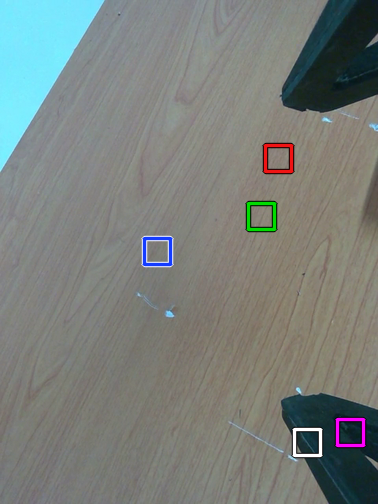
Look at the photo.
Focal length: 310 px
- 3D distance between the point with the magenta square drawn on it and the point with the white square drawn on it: 0.6 in
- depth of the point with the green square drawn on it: 9.8 in
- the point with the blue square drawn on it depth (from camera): 10.7 in
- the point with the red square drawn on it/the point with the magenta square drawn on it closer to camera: the point with the magenta square drawn on it
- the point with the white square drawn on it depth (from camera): 2.9 in
